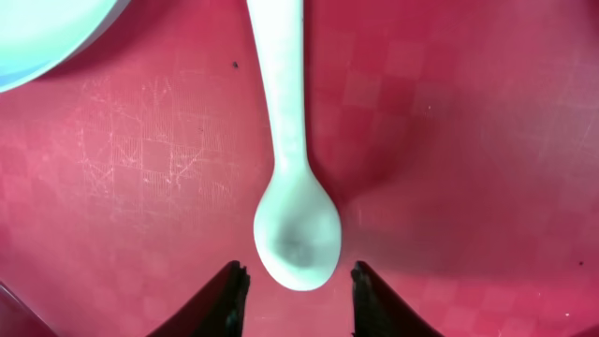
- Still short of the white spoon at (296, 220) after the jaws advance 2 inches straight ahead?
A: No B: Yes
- A: No
